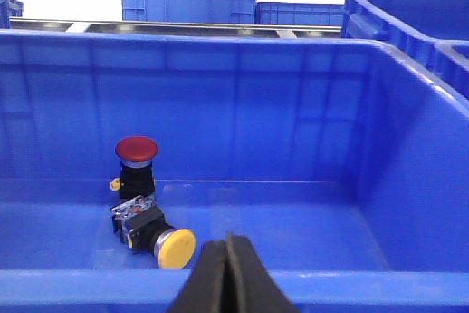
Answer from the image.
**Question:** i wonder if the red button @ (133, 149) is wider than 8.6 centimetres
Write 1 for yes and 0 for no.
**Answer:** 0

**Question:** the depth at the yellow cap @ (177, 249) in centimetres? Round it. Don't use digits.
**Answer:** thirty-seven centimetres

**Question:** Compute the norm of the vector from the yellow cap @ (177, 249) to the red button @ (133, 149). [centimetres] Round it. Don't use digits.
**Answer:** ten centimetres

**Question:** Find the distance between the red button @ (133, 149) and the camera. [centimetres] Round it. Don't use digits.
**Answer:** forty-one centimetres

